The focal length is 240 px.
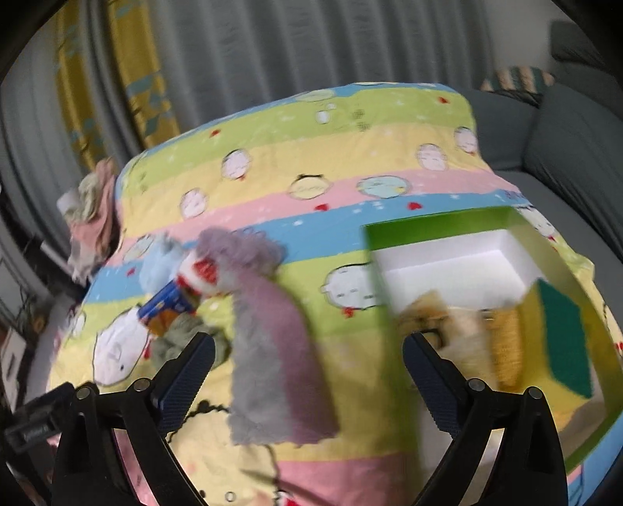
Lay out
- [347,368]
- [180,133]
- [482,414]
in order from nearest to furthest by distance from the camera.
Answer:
[482,414] < [347,368] < [180,133]

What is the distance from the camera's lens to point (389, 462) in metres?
0.132

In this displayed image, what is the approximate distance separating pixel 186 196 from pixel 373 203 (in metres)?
0.432

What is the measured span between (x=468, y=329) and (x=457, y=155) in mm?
493

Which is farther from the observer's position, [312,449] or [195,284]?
[195,284]

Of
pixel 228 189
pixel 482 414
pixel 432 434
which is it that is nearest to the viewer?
pixel 482 414

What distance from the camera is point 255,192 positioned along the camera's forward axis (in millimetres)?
507

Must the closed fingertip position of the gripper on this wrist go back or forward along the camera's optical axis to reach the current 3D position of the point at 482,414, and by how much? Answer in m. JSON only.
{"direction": "back", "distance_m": 0.081}

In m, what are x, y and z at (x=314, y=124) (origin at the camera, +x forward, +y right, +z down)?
(0.472, 0.012, -0.318)

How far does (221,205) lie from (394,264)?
0.414 metres

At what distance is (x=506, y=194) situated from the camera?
350 mm

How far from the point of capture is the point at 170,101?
2.240ft

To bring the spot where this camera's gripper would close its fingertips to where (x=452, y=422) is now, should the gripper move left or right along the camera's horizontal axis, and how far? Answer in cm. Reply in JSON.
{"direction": "right", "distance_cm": 4.6}

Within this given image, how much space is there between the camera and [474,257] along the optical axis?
0.833ft

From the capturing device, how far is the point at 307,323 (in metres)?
0.252

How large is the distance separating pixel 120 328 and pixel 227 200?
35.6 centimetres

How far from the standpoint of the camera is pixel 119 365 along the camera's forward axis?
250mm

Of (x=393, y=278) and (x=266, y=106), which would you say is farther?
(x=266, y=106)

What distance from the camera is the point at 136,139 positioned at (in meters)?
0.727

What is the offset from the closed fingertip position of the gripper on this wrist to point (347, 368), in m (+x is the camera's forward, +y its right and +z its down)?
(0.076, 0.034, 0.056)

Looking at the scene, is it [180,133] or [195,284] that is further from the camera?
[180,133]

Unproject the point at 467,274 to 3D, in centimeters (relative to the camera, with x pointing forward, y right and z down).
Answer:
(24.1, 18.8, 0.9)

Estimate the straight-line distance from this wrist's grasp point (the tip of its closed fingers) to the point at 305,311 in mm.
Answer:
137

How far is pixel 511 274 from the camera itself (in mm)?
221

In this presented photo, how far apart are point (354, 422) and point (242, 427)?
98mm

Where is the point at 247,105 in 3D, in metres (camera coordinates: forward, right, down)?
(0.743, -0.236, -0.613)

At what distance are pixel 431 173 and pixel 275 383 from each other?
492mm
